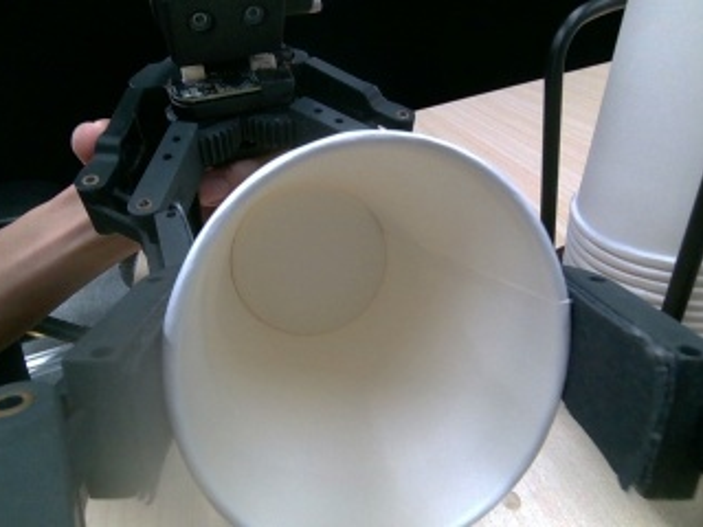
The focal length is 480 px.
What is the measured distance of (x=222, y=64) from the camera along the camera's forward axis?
18.7 cm

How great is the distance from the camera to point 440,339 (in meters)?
0.110

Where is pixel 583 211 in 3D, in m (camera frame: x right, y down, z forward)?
(0.091, -0.020, 0.192)

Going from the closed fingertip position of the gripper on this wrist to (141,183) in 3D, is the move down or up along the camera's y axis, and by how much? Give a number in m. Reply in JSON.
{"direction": "up", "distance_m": 0.031}

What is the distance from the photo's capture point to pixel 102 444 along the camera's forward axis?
0.062 meters

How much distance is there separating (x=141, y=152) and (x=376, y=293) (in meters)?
0.093

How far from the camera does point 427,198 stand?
0.093 metres

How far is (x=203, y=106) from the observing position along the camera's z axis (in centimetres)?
17.5

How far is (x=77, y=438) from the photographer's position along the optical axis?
0.060 m

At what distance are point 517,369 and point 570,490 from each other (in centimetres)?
9.9

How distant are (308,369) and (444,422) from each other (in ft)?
0.125

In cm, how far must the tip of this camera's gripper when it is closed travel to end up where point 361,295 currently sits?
3.3

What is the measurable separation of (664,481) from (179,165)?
5.46 inches

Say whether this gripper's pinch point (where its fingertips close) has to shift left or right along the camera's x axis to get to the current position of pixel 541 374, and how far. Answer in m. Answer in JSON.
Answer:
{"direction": "right", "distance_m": 0.030}

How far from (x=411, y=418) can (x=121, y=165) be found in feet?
0.379

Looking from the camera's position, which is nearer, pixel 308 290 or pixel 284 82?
pixel 308 290

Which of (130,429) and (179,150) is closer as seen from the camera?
(130,429)

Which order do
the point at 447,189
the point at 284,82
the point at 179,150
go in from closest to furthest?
the point at 447,189 → the point at 179,150 → the point at 284,82

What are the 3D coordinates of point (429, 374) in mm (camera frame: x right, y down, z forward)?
(17, 25, 107)

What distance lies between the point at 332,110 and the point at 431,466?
0.444 ft

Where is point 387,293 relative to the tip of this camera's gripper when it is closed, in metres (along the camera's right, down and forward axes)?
(0.007, 0.002, 0.028)

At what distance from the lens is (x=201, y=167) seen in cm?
16.9

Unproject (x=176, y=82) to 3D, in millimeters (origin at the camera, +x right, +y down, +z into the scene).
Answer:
(-68, -70, 182)

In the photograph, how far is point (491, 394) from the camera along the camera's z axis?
0.306 ft

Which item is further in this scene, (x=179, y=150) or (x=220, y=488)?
(x=179, y=150)

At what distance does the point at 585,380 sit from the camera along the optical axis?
8.1 centimetres

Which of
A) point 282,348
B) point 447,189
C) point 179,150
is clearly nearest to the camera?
point 447,189
